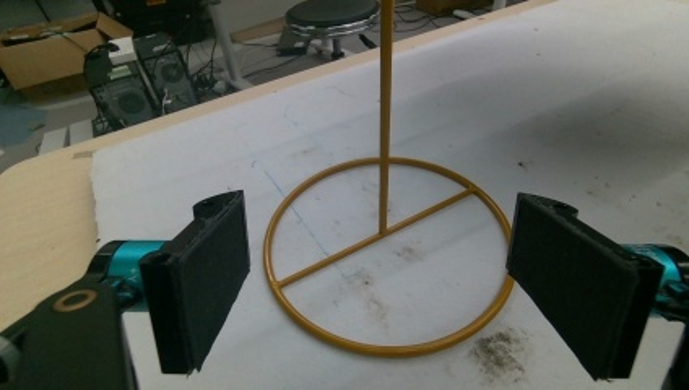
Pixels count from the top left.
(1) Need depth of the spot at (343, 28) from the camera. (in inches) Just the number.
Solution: 41.8
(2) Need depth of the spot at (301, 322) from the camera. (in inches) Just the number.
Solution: 7.6
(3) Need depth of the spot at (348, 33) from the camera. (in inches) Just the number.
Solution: 42.4
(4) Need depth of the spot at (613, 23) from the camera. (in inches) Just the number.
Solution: 18.8
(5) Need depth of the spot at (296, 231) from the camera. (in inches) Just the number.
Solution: 9.7
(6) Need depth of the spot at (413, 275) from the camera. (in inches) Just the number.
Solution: 8.4
